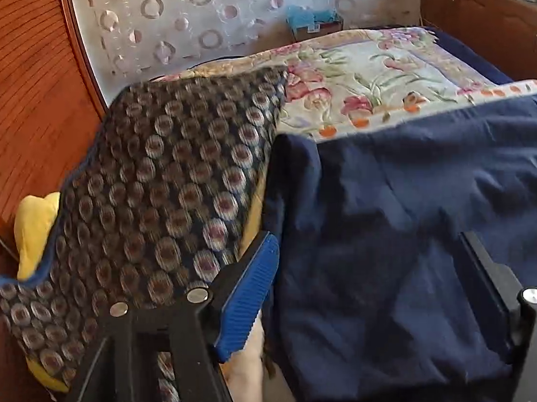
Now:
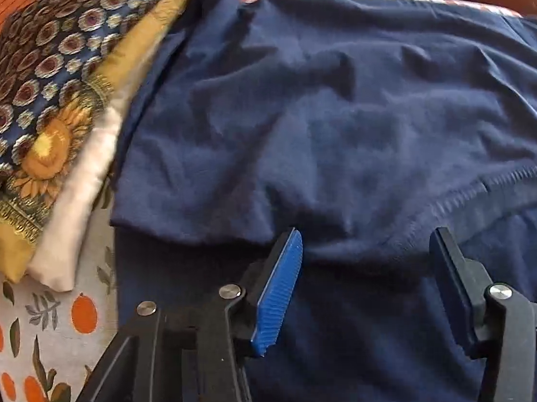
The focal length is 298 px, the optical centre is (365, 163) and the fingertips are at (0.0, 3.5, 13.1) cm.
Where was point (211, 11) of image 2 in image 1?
[305, 174]
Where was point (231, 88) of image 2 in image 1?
[359, 261]
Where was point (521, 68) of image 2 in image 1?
out of view
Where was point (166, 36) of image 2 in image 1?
[265, 202]
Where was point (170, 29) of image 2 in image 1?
[265, 192]
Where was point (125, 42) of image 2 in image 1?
[248, 219]
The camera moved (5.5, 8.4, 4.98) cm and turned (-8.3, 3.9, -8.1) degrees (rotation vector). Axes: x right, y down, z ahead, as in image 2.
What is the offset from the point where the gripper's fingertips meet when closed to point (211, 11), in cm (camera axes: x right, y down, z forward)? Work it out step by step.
In image 1: (305, 174)
Lens distortion: too large to triangulate
Depth by eye ≈ 19.2 cm
Right of the camera ≈ -12.3 cm
Down from the camera ≈ -12.2 cm
Offset = (right, down, depth) - fingertips = (-12.3, -12.2, 19.2) - (0.0, 3.5, 13.1) = (-12.3, -15.7, 6.1) cm
If I closed now, would that point be between the fingertips? no
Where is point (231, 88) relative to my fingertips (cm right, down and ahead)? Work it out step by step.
In image 1: (359, 261)
Lens distortion: too large to triangulate
Depth by eye ≈ 15.9 cm
Right of the camera ≈ -7.9 cm
Down from the camera ≈ -4.4 cm
Offset = (right, down, depth) - fingertips = (-7.9, -4.4, 15.9) - (0.0, 3.5, 13.1) = (-7.9, -7.9, 2.8) cm
If I closed now, would that point be between the fingertips? no
